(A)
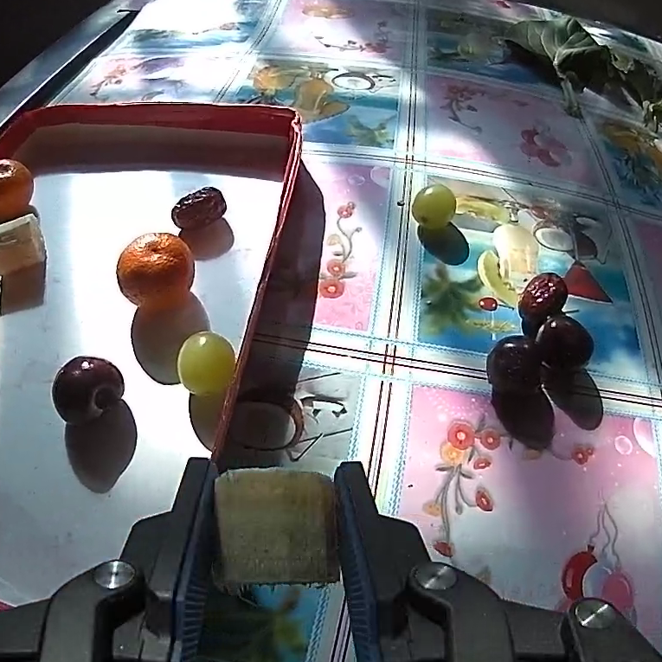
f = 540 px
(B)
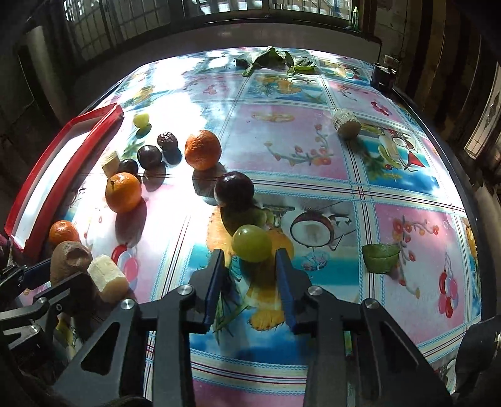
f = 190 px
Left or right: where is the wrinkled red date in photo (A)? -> Left.
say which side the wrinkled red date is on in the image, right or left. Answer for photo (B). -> Left.
